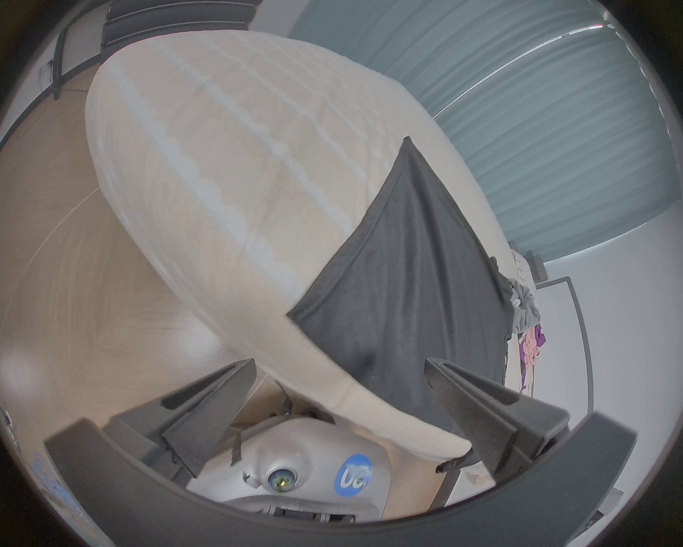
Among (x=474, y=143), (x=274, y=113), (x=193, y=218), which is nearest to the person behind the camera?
(x=193, y=218)

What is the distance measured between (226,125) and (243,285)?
14.3 cm

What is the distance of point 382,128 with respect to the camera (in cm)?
28.8

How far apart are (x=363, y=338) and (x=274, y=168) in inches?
6.21

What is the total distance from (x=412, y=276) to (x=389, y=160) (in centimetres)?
18.7

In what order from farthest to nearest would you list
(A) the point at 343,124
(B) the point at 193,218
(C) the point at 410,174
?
(C) the point at 410,174 → (A) the point at 343,124 → (B) the point at 193,218

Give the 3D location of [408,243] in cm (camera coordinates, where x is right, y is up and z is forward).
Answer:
(7.8, 3.5, 20.5)

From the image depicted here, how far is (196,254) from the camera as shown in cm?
10.3

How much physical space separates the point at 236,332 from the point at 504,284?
26.75 inches

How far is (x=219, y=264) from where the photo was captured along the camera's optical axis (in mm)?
108

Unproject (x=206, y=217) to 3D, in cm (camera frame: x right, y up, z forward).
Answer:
(-9.1, 3.8, 10.4)

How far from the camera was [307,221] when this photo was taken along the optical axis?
144 mm

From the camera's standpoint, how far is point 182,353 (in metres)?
0.333

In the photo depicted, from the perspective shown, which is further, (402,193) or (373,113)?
(373,113)

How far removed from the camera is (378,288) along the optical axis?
158 millimetres

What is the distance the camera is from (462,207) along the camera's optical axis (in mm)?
432

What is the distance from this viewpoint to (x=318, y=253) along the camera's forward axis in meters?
0.143

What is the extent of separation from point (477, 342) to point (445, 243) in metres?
0.189

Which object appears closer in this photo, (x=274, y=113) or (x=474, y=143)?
(x=274, y=113)

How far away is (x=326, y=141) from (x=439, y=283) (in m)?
0.228

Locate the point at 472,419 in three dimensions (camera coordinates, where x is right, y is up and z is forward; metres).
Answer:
(0.050, -0.055, 0.048)

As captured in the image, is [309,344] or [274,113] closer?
[309,344]

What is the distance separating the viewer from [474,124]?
94.7 centimetres
